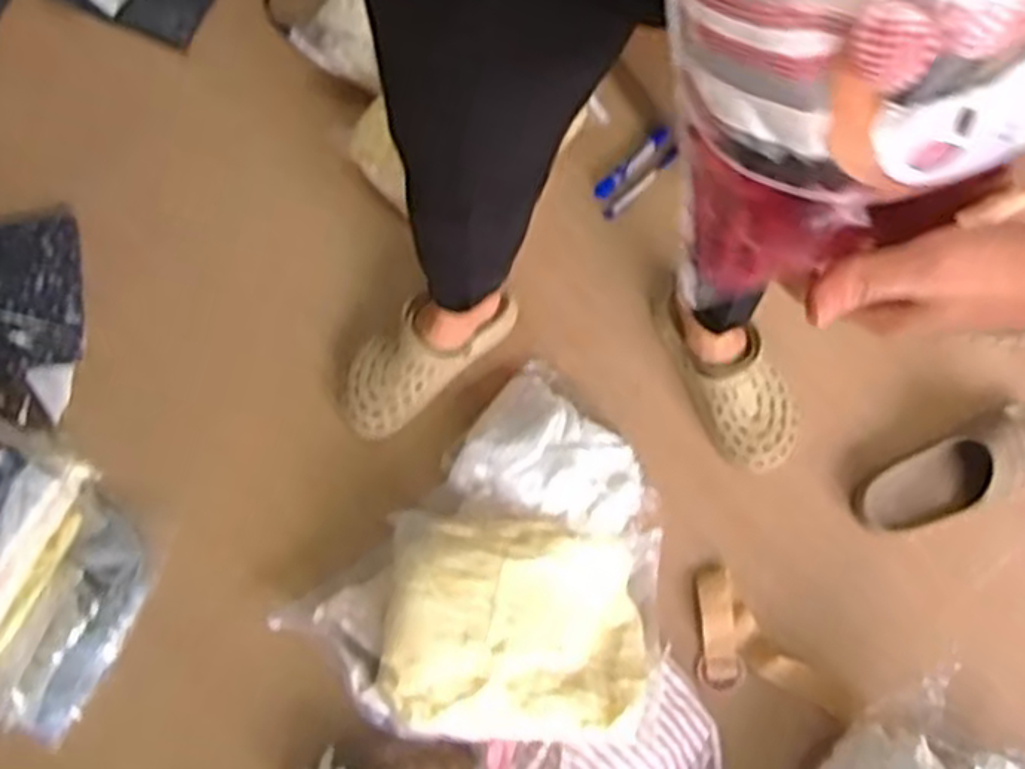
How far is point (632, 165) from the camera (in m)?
1.296
